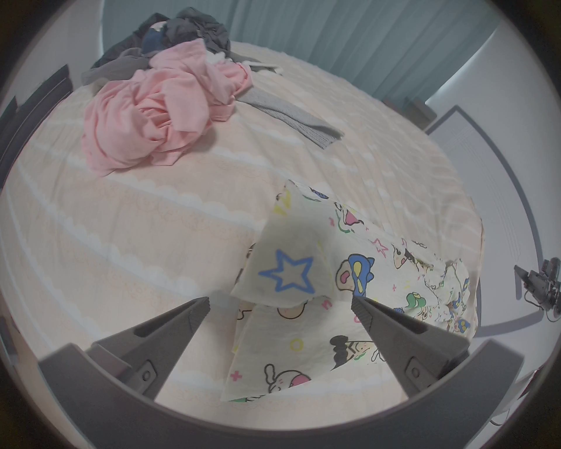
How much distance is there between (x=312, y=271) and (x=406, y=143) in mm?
791

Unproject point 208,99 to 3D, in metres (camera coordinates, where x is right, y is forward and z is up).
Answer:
(-0.091, 0.147, 0.159)

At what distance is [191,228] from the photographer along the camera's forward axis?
0.130 m

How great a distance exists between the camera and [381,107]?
63.8 cm

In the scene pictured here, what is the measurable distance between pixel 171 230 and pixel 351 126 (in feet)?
1.430

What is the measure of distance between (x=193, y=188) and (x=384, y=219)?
0.906ft

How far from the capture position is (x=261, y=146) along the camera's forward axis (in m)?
0.194

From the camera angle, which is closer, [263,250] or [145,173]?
[263,250]

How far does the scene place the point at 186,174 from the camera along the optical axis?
148 millimetres

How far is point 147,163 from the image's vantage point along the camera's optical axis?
137 millimetres

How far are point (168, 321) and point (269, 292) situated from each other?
0.173 feet

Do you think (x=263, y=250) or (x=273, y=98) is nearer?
(x=263, y=250)

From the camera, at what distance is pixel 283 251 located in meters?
0.074

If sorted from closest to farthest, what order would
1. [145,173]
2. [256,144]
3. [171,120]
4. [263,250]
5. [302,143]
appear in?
1. [263,250]
2. [171,120]
3. [145,173]
4. [256,144]
5. [302,143]

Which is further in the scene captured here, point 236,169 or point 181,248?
point 236,169

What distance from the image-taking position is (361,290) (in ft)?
0.389

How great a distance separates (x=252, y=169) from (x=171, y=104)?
0.375 ft

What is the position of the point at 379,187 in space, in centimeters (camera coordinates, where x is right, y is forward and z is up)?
(18.7, 24.9, 7.0)

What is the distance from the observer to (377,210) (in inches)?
8.68

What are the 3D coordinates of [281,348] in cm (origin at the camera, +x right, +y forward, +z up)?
(0.1, 10.3, -10.2)

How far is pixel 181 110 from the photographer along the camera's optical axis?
0.112m

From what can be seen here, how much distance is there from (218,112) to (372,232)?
0.255 m

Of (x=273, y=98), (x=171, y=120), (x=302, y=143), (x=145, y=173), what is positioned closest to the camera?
(x=171, y=120)
